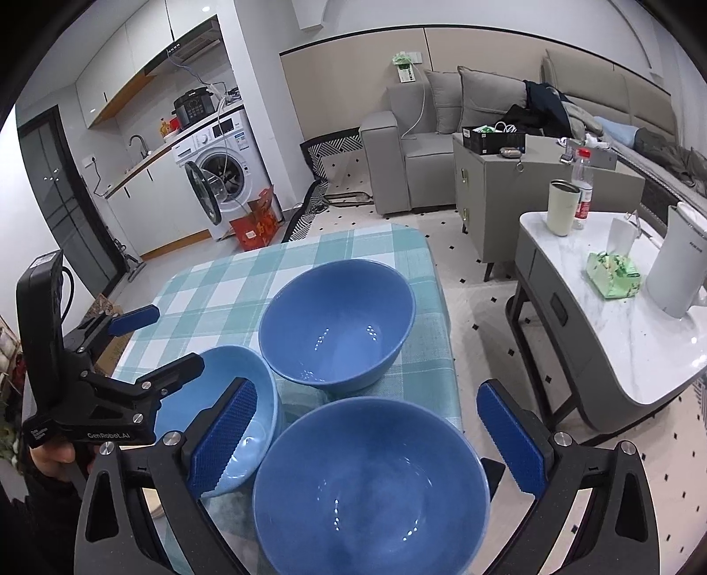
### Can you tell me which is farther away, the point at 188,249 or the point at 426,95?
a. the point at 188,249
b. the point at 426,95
a

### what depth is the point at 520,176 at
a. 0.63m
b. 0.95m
a

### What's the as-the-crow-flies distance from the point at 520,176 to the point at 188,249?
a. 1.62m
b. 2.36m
b

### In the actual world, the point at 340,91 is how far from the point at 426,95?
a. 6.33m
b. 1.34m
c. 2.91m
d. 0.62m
d

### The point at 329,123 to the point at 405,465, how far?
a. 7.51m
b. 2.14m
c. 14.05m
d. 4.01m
b

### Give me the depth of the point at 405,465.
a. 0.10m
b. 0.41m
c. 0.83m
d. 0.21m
d

